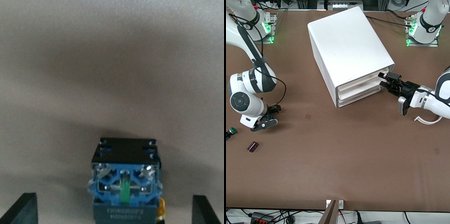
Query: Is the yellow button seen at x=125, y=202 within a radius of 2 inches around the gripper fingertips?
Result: Yes.
